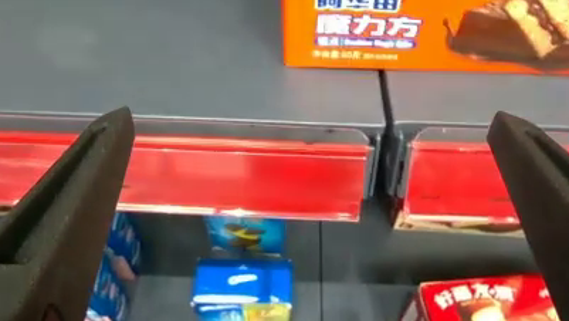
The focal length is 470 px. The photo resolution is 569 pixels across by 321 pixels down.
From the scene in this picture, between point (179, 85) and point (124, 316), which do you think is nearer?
point (179, 85)

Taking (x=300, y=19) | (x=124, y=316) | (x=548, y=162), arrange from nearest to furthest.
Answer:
(x=548, y=162)
(x=300, y=19)
(x=124, y=316)

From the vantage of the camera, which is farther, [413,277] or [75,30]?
[413,277]

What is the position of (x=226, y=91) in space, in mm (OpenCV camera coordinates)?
(-29, -34, 231)

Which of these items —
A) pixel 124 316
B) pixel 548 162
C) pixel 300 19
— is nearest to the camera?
pixel 548 162

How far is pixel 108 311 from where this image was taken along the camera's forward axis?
518 millimetres

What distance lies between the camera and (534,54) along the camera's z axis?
0.737ft

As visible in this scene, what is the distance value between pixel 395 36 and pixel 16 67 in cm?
19.6

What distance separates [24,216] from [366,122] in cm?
16.1

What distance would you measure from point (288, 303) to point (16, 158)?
319 mm

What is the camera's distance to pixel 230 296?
0.475 m

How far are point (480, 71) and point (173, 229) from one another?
487mm

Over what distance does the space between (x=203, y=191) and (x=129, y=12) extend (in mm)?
120

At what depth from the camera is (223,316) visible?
0.496 meters

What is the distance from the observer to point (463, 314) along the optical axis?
1.577ft

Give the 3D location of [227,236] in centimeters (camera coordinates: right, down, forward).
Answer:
(-7.2, 9.5, 59.0)

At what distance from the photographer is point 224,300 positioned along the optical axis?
0.474 metres

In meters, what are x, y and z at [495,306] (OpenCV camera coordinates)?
(0.216, 0.149, 0.484)

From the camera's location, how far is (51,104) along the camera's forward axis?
0.225 meters

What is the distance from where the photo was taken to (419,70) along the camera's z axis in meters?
0.237

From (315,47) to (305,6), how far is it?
0.024m

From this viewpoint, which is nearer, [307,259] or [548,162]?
[548,162]

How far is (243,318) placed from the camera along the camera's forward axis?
1.644 ft
